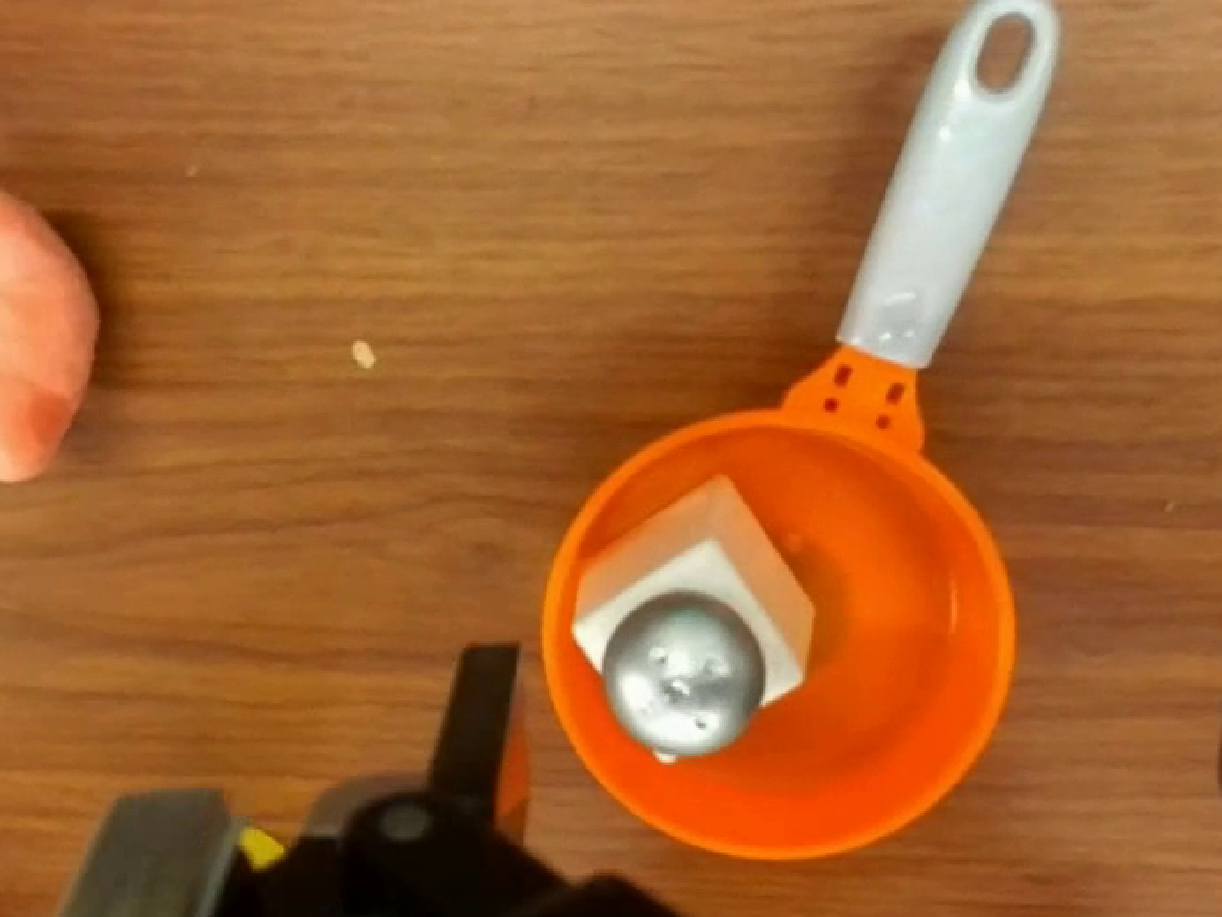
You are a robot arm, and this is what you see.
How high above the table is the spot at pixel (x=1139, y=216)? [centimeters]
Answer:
0.0 cm.
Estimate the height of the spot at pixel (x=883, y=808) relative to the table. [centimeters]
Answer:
3.0 cm.
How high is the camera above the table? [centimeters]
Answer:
26.0 cm.
